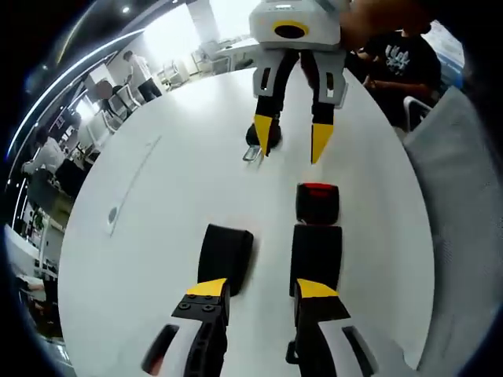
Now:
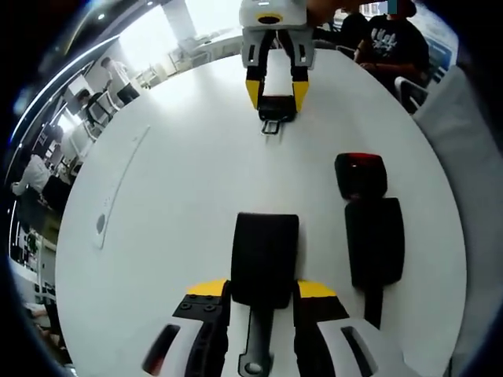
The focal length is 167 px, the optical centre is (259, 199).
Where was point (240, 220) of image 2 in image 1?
[208, 230]
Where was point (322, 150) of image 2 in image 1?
[293, 176]
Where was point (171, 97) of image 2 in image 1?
[184, 107]
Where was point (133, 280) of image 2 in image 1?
[133, 261]
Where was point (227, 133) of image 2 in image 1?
[221, 154]
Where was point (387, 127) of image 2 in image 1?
[367, 155]
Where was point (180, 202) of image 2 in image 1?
[177, 206]
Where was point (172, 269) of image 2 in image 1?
[163, 256]
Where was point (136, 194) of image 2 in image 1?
[145, 194]
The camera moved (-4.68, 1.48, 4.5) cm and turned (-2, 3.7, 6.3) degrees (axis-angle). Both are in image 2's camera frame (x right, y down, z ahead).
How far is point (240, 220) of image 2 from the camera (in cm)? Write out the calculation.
Same point in image 1: (208, 230)
Lens distortion: small
Without the rotation = (208, 230) rotated by (2, -3.7, -6.3) degrees = (200, 231)
Shift in x = 200 - 240 = -40 px
Pixels from centre = 200 - 259 = -59 px
Depth = (focal length · move right - pixels from centre · move ahead) / shift = (167 · (-4.68) - (-59) · 4.5) / (-40) = (-781.56 - (-265.5)) / (-40) = -516.06 / (-40) = 12.9 cm
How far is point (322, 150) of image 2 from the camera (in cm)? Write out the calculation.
Same point in image 1: (293, 176)
Lens distortion: too large to triangulate
Depth by eye ≈ 18.2 cm
